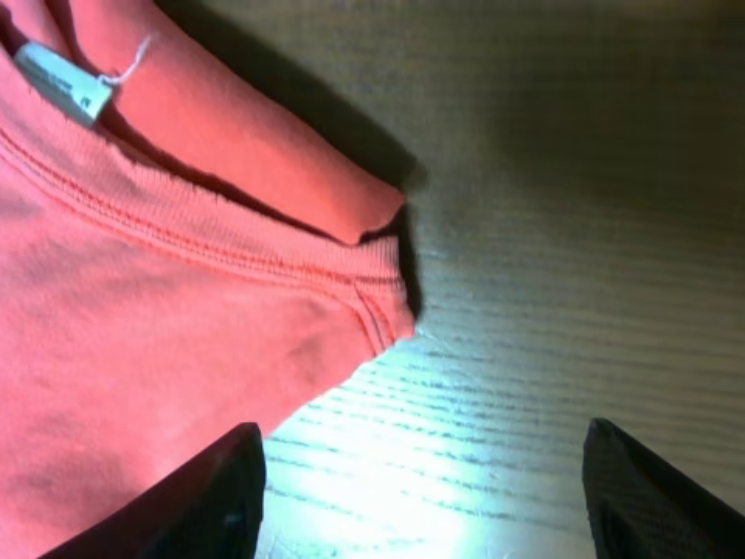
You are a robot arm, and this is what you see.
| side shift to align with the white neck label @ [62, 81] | 10.9 cm to the left |
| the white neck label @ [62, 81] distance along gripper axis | 9.0 cm |
